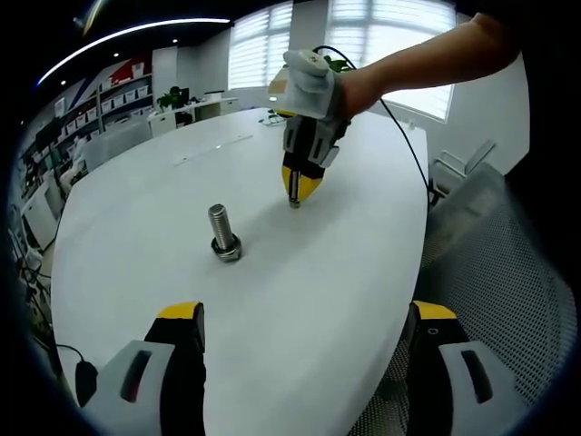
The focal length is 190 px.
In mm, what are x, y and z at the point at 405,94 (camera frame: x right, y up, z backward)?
(1410, 1699, -1859)

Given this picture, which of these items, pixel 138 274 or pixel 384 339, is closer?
pixel 384 339

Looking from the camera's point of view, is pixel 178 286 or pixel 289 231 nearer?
pixel 178 286

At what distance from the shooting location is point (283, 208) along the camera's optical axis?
0.992 feet

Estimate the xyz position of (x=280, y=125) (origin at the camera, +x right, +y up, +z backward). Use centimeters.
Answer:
(-7.9, 41.4, -75.0)

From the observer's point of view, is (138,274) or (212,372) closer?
(212,372)

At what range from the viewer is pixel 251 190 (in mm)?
339

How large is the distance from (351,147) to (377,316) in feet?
1.812

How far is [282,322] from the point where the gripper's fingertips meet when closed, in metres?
0.065

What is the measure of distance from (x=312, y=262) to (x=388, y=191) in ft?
0.848

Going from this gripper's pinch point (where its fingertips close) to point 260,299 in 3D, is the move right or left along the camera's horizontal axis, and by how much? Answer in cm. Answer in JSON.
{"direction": "left", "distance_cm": 4.3}

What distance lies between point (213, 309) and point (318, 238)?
158 mm

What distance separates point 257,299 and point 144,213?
0.911 feet

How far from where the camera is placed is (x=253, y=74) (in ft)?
9.928

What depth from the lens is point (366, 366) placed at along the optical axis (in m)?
0.131

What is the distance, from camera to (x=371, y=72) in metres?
0.172

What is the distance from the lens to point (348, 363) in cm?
13.4

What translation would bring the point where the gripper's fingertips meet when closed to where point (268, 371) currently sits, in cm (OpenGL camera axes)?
(-3.0, -6.8, -1.1)

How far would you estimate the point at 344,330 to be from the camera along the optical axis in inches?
6.34

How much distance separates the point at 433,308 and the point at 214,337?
0.584 feet

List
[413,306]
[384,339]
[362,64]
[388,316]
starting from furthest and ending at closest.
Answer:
[362,64] → [388,316] → [384,339] → [413,306]

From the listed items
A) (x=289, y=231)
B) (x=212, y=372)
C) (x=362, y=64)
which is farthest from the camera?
(x=362, y=64)

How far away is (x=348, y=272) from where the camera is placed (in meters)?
0.216

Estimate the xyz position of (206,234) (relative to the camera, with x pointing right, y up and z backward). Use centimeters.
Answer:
(-12.9, -1.7, -24.6)

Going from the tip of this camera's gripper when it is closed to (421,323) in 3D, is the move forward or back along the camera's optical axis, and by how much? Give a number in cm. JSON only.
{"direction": "back", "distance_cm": 4.3}

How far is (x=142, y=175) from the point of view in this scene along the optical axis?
1.271ft

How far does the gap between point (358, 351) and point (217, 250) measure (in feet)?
0.602
